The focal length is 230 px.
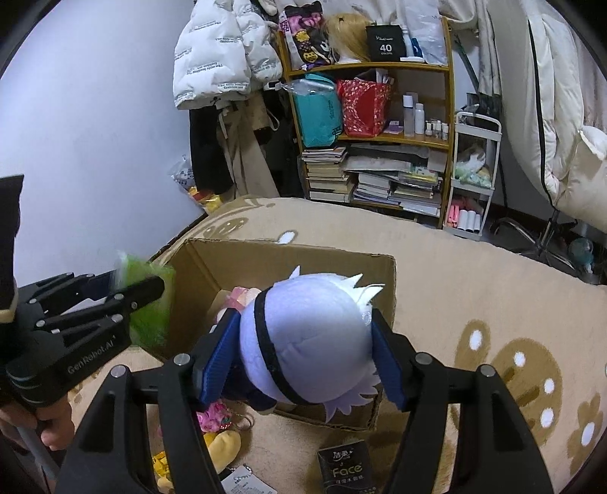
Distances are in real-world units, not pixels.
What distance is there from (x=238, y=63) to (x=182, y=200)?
2.708 ft

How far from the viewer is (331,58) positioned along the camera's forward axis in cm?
74.5

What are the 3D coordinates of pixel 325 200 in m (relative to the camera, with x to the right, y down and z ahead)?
(0.113, -0.256, 1.153)

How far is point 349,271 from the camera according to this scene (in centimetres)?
22.0

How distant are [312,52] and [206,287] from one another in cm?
97.7

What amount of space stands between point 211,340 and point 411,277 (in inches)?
11.89

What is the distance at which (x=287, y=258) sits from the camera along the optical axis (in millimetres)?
237

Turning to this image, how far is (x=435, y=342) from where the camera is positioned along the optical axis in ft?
0.762

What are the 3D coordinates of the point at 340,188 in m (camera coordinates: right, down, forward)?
(0.180, -0.304, 1.081)

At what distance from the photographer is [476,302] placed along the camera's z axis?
0.255 metres

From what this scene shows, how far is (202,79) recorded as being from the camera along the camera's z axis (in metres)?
0.594

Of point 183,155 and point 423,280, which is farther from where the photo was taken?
point 183,155

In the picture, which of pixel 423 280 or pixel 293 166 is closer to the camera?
pixel 423 280

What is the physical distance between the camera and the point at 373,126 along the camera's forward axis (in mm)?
834

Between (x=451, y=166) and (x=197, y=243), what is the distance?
3.074 feet

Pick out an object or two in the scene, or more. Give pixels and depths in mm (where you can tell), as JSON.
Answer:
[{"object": "yellow plush", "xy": [224, 445], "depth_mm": 149}, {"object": "lilac-haired plush doll", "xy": [307, 342], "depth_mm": 88}, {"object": "black tissue pack", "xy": [345, 471]}]

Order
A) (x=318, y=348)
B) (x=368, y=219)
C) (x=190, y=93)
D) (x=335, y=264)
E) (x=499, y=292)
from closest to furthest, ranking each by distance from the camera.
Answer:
(x=318, y=348) → (x=335, y=264) → (x=499, y=292) → (x=368, y=219) → (x=190, y=93)

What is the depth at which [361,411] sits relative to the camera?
19.1 centimetres
